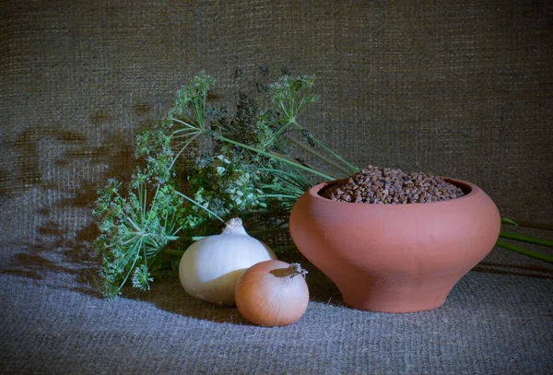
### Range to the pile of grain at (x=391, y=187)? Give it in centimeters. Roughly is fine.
105 centimeters

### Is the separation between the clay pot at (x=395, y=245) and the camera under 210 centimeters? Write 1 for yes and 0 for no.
1

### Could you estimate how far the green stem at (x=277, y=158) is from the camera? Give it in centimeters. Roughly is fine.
115 centimeters

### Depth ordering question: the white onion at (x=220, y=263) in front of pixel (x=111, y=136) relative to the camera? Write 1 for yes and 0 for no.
1

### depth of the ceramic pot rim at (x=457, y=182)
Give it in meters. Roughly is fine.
1.11 meters

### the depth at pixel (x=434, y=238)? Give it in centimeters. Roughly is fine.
101 centimeters

